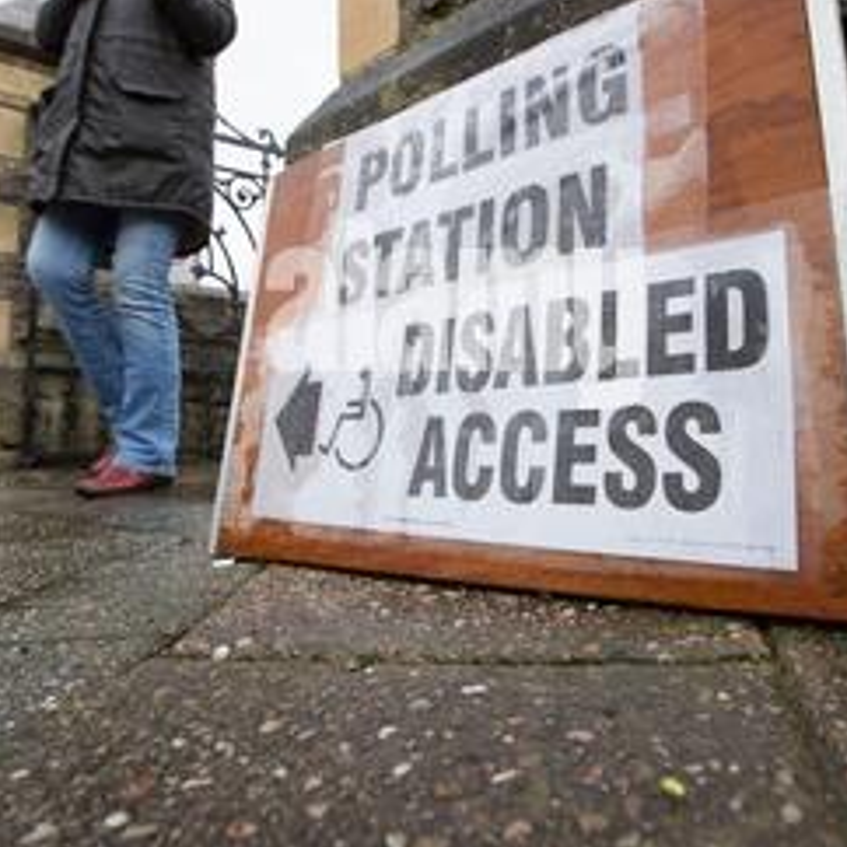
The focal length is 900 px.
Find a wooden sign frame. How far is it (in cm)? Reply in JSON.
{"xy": [698, 197], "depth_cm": 116.0}
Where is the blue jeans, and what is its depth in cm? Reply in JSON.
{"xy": [117, 323], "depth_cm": 232.9}
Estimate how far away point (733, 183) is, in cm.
113.3
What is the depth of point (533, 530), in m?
1.15
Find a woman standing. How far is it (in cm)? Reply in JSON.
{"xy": [127, 148], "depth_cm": 213.9}
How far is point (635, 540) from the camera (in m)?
1.08
